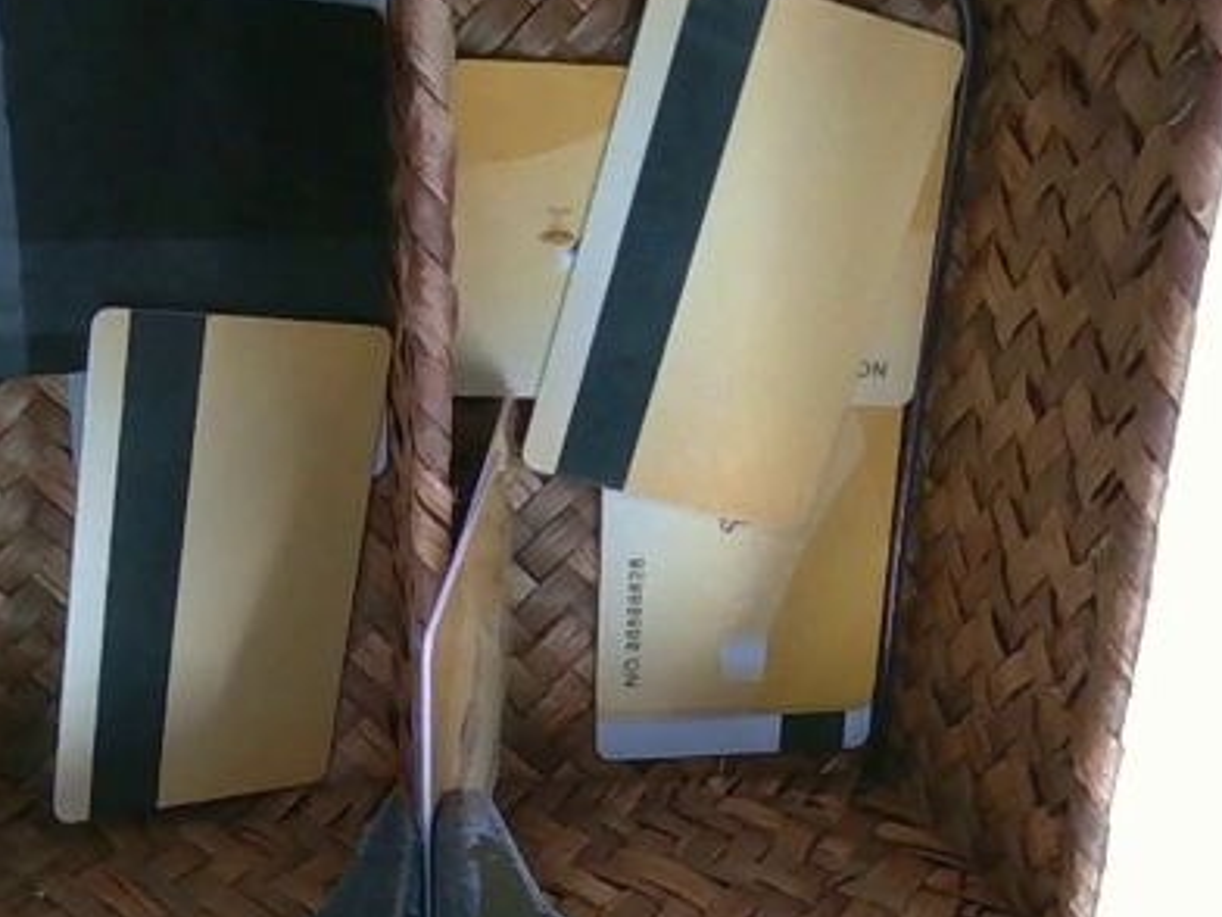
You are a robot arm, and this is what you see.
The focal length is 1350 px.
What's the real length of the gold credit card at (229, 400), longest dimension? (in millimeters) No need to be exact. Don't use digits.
Eighty-three millimetres.
